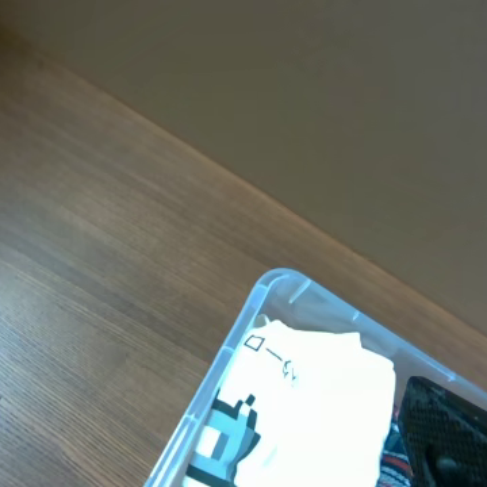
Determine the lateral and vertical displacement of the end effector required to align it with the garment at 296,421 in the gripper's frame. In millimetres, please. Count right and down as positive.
[69, 157]
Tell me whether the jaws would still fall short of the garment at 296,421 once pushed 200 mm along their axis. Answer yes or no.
No
